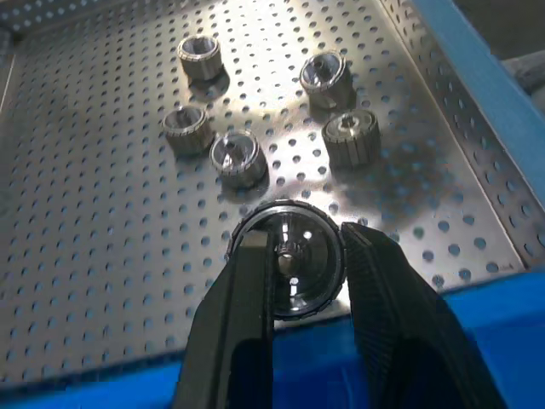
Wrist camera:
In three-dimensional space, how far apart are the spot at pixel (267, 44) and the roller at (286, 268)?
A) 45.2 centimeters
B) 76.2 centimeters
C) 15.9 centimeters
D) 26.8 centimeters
D
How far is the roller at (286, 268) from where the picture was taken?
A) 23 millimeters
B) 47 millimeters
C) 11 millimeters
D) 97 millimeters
D
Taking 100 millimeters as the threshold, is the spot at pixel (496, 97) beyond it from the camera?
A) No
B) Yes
B
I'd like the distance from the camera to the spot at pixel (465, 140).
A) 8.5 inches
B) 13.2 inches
A
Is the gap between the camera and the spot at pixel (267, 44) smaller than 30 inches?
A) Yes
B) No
A
